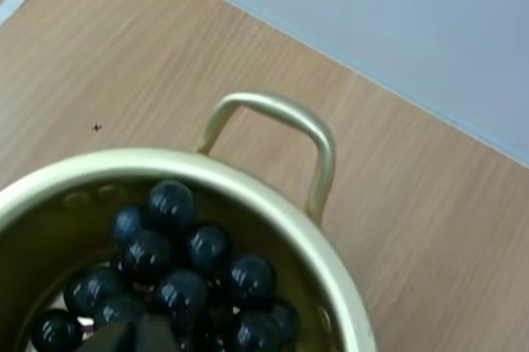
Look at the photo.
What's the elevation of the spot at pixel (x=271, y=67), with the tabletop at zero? About 0.000 m.
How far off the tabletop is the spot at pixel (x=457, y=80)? About 0.000 m.
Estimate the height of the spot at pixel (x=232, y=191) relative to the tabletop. About 0.077 m.
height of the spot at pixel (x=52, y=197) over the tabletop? About 0.070 m.
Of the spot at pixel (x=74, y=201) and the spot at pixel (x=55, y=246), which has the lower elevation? The spot at pixel (x=55, y=246).
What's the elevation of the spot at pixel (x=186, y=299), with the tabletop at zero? About 0.073 m.
